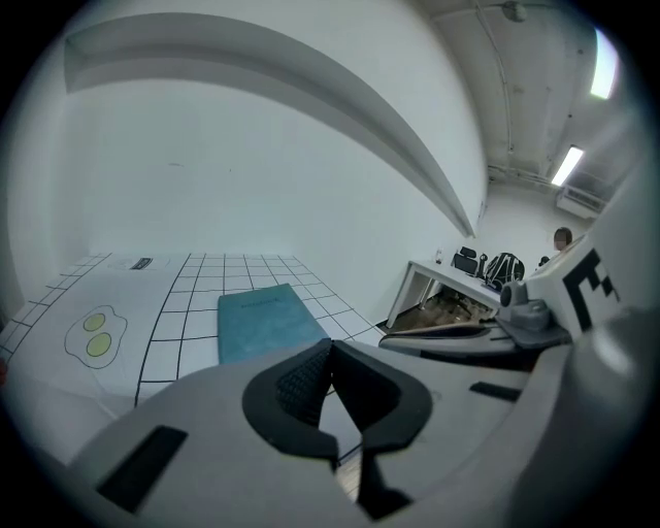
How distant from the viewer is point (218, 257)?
17.80 inches

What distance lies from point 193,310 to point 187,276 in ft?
0.474

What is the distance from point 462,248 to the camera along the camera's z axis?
8.300ft

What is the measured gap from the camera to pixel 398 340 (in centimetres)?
11.0

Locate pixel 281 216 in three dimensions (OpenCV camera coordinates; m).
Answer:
(-0.189, -0.182, 0.565)

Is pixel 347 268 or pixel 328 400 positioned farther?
pixel 347 268

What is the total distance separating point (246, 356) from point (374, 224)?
2.875 ft

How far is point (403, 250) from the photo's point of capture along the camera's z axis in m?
1.199

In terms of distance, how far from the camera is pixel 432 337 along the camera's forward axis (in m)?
0.102

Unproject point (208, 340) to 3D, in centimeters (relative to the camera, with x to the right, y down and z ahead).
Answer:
(-17.6, 11.2, 17.8)

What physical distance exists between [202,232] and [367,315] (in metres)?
1.220

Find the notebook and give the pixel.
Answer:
[263, 320]

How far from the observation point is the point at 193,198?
1.218 ft

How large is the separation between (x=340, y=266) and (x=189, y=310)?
2.328ft

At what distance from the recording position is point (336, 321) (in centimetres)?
30.5

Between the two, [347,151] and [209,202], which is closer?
[209,202]

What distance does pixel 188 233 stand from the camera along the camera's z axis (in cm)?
39.6

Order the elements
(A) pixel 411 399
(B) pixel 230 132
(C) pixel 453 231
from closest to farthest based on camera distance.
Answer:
1. (A) pixel 411 399
2. (B) pixel 230 132
3. (C) pixel 453 231
